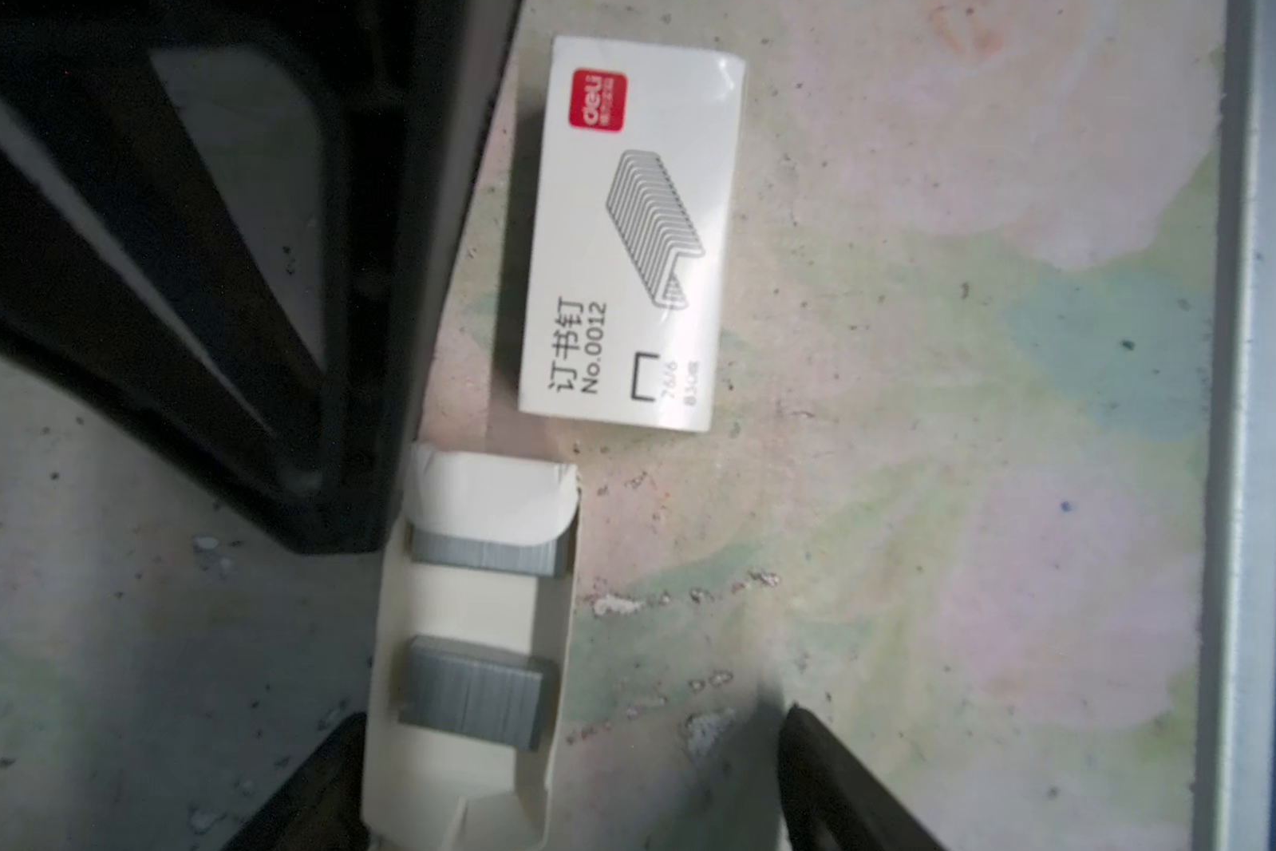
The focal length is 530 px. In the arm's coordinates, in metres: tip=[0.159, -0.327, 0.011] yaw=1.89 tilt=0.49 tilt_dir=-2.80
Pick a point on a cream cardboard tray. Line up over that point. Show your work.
Cream cardboard tray: at (460, 781)
Spot straight below the gripper: (569, 728)
Offset right in the image ≈ -0.017 m
Offset up in the image ≈ -0.001 m
Image right, in the arm's axes = (cos(yaw), sin(yaw)) = (cos(1.89), sin(1.89)) = (-0.314, 0.949)
Image up, in the arm's axes = (-sin(yaw), cos(yaw)) = (-0.949, -0.314)
Move = offset right · image right + offset up · image up = -0.017 · (-0.314, 0.949) + (-0.001) · (-0.949, -0.314) = (0.006, -0.016) m
Target = tip + move = (0.159, -0.327) + (0.006, -0.016) = (0.165, -0.343) m
Distance to move = √(0.006² + (-0.016)²) = 0.017 m
Already lined up (within 0.02 m)? 0.017 < 0.02, so yes
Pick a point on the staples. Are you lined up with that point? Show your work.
Staples: at (472, 694)
Spot straight below the gripper: (569, 728)
Offset right in the image ≈ -0.015 m
Offset up in the image ≈ 0.012 m
Image right, in the arm's axes = (cos(yaw), sin(yaw)) = (cos(1.89), sin(1.89)) = (-0.314, 0.949)
Image up, in the arm's axes = (-sin(yaw), cos(yaw)) = (-0.949, -0.314)
Move = offset right · image right + offset up · image up = -0.015 · (-0.314, 0.949) + 0.012 · (-0.949, -0.314) = (-0.007, -0.018) m
Target = tip + move = (0.159, -0.327) + (-0.007, -0.018) = (0.152, -0.345) m
Distance to move = √((-0.007)² + (-0.018)²) = 0.019 m
Lined up (within 0.02 m)? 0.019 < 0.02, so yes
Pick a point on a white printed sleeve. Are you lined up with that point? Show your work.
White printed sleeve: at (630, 233)
Spot straight below the gripper: (569, 728)
Offset right in the image ≈ 0.009 m
Offset up in the image ≈ 0.078 m
Image right, in the arm's axes = (cos(yaw), sin(yaw)) = (cos(1.89), sin(1.89)) = (-0.314, 0.949)
Image up, in the arm's axes = (-sin(yaw), cos(yaw)) = (-0.949, -0.314)
Move = offset right · image right + offset up · image up = 0.009 · (-0.314, 0.949) + 0.078 · (-0.949, -0.314) = (-0.077, -0.016) m
Target = tip + move = (0.159, -0.327) + (-0.077, -0.016) = (0.082, -0.343) m
Distance to move = √((-0.077)² + (-0.016)²) = 0.079 m
Lined up (within 0.02 m)? 0.079 ≥ 0.02, so no
